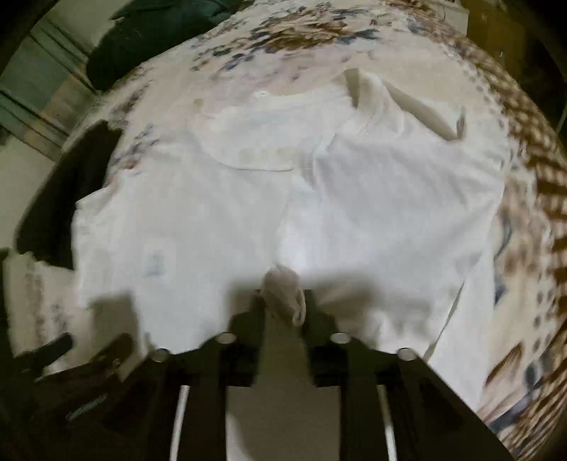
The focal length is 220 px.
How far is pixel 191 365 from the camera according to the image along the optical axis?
63 mm

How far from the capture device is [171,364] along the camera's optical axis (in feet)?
0.20

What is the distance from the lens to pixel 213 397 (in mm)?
47

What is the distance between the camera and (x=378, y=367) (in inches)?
2.41

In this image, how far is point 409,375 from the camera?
5.2cm

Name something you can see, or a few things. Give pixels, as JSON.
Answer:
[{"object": "dark green cloth", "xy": [159, 32]}, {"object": "collar", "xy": [308, 163]}, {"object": "black garment", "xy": [63, 198]}]

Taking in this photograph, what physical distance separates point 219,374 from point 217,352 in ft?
0.03

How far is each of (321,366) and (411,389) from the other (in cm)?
3.5

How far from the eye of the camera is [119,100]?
306 millimetres

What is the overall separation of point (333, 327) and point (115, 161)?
0.26 meters

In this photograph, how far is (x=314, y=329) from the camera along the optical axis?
0.266 ft

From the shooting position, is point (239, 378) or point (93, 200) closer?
point (239, 378)

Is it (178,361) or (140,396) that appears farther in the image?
(178,361)

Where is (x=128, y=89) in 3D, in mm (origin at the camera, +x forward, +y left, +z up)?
(311, 340, 345)

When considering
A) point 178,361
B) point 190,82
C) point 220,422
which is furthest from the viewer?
point 190,82

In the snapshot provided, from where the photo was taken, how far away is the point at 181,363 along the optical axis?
0.210 feet

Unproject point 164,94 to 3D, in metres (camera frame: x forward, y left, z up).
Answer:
(0.192, 0.138, 0.179)

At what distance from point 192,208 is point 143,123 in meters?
0.15
